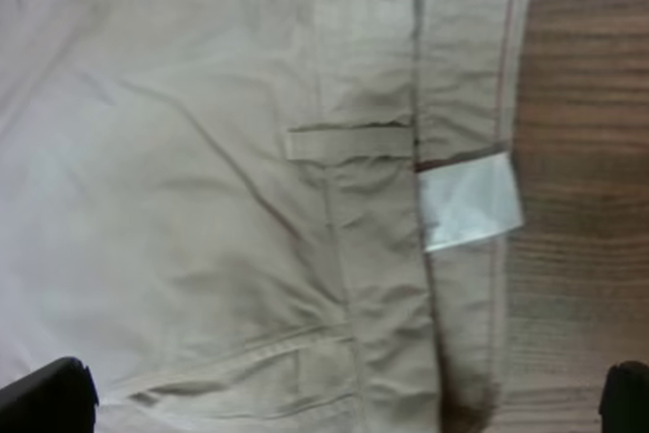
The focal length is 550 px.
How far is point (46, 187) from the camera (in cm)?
29.4
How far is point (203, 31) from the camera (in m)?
0.250
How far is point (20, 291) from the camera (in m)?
0.321
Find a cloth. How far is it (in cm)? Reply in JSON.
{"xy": [153, 81], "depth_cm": 26.2}
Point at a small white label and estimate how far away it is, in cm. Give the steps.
Pixel: (470, 198)
Opposite edges: (423, 212), (518, 190)
Size in the image = √((518 - 423)² + (212 - 190)²) = 98 px
Physical size ≈ 4.3 cm
Depth = focal length · physical size / size in the image = 550 · 4.3 / 98 = 24.1 cm
